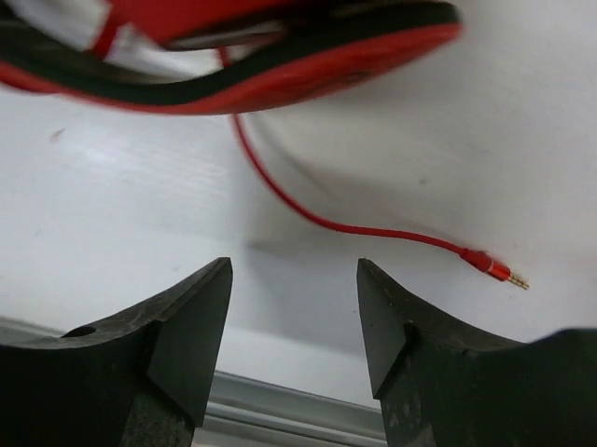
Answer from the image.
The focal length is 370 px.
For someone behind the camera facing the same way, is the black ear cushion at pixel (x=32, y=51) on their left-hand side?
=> yes
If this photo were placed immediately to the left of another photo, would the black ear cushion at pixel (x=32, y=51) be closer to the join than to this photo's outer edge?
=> no
